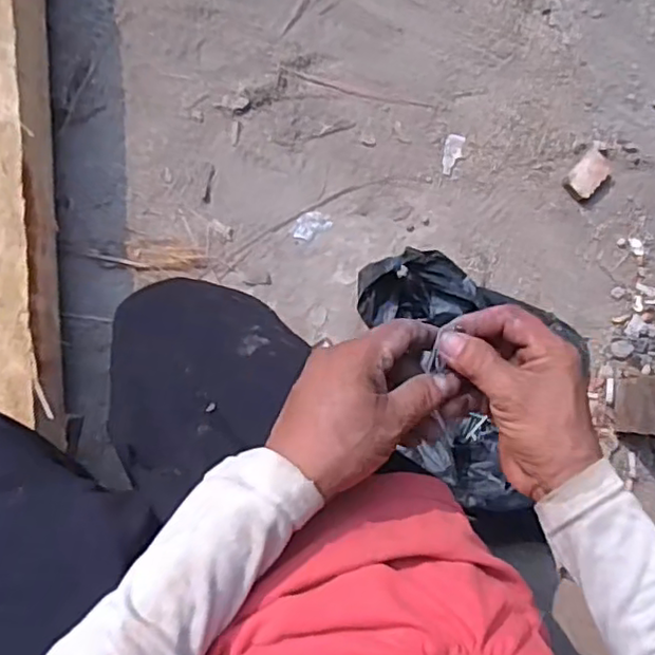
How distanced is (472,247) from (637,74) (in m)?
0.279

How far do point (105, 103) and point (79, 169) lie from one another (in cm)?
7.4

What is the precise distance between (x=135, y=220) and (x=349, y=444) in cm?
43.0

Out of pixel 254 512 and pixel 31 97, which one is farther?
pixel 31 97

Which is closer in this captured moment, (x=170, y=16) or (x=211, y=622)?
(x=211, y=622)

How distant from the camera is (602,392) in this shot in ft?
2.257

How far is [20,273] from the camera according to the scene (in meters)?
0.620

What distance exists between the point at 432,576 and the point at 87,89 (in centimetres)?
59.2

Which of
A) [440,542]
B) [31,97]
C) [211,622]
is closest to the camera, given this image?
[211,622]

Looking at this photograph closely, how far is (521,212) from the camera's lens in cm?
70.9

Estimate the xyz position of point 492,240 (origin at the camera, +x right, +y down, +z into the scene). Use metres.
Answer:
(0.183, -0.095, 0.708)

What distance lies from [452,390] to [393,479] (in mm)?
73

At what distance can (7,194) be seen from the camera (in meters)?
0.621

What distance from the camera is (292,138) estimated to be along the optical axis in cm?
72.3

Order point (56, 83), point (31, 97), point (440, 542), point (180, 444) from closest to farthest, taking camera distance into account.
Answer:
point (440, 542), point (180, 444), point (31, 97), point (56, 83)

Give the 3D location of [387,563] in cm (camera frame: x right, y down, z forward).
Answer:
(3.9, 14.6, 40.8)

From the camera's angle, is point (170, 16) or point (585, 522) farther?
point (170, 16)

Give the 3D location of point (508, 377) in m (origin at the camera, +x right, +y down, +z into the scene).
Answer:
(0.116, 0.032, 0.407)

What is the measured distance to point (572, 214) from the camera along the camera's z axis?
27.83 inches

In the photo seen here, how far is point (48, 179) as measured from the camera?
67.0 cm

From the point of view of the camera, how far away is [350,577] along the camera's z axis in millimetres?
393

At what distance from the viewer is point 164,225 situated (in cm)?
71.7

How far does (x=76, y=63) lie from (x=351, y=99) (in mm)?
277
